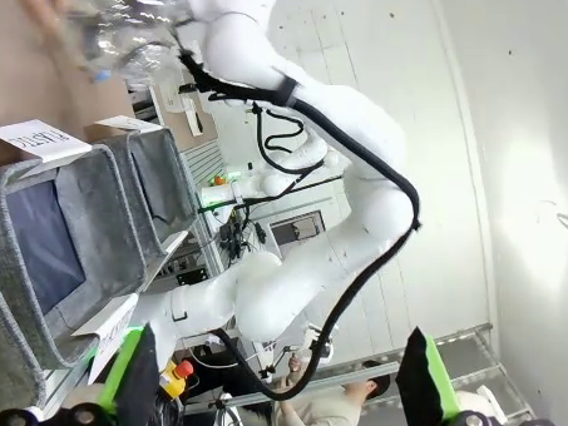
The photo places pixel <14, 390> at a depth of 12in.
The photo places pixel <385, 100> at a depth of 126in.
The photo places pixel <108, 254> at a depth of 27in.
